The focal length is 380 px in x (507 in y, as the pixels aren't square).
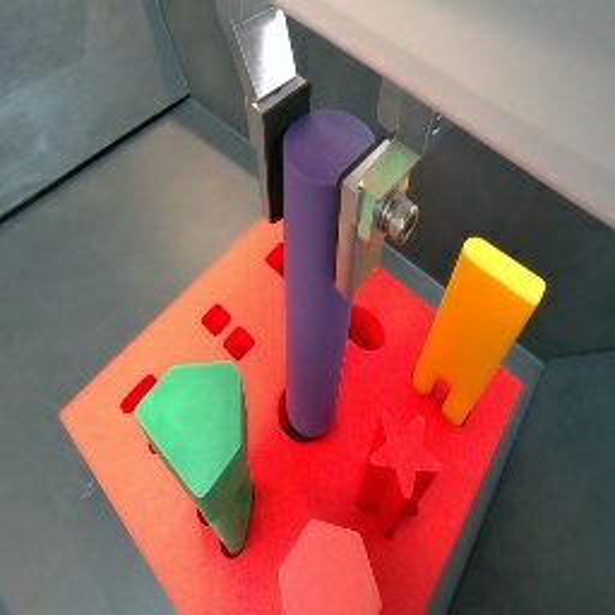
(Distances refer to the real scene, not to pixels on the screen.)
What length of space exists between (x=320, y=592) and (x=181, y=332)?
200 millimetres

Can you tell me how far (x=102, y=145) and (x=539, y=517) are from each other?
51.8cm

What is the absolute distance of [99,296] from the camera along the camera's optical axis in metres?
0.360

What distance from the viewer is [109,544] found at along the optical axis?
0.260 meters

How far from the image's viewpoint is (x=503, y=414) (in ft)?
0.844

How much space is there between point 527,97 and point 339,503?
204mm

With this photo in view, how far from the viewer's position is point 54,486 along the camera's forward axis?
0.910ft

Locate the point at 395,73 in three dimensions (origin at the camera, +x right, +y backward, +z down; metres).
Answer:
(0.019, -0.076, -0.036)

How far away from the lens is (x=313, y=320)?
17.2cm

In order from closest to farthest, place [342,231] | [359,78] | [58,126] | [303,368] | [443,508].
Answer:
1. [342,231]
2. [303,368]
3. [443,508]
4. [359,78]
5. [58,126]

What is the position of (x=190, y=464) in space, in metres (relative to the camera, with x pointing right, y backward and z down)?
(-0.039, -0.135, 0.043)

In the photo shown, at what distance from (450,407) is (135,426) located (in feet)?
0.685

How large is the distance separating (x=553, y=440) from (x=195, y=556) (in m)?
0.256

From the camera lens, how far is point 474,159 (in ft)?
1.021

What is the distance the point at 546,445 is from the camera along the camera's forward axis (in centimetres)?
27.5

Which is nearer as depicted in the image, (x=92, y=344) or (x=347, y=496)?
(x=347, y=496)

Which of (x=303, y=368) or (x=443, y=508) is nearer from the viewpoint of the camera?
(x=303, y=368)

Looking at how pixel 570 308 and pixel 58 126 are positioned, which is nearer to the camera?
pixel 570 308

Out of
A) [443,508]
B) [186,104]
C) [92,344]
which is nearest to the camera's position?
[443,508]

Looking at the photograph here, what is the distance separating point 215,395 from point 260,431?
0.107 meters

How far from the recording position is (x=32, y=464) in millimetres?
285

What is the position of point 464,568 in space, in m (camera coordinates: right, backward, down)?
(0.113, -0.255, 0.134)

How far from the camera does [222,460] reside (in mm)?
136
